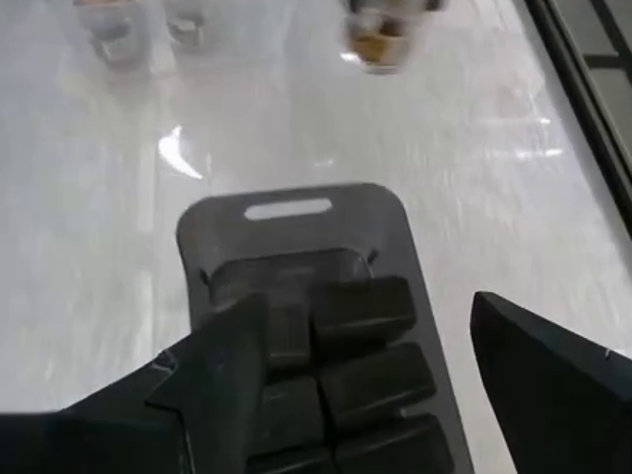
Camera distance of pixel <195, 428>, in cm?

Somewhere near 6.4 cm.

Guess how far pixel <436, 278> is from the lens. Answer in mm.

Approximately 362 mm.

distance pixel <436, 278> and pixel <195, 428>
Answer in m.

About 0.318 m.

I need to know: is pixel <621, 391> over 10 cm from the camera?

nope

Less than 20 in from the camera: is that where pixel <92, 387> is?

yep

